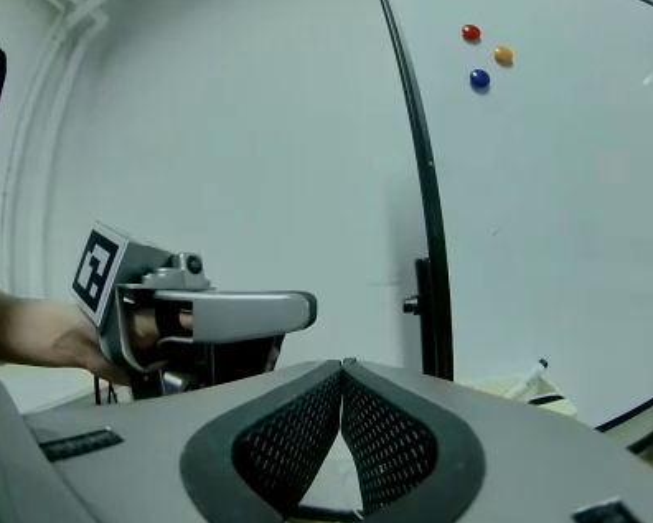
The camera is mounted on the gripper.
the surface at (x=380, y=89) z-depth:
78.2 cm
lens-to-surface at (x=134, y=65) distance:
107.0 cm
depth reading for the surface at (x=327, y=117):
82.6 cm
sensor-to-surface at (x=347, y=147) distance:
81.3 cm
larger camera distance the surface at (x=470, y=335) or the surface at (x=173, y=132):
the surface at (x=173, y=132)
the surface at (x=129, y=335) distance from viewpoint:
13.8 cm
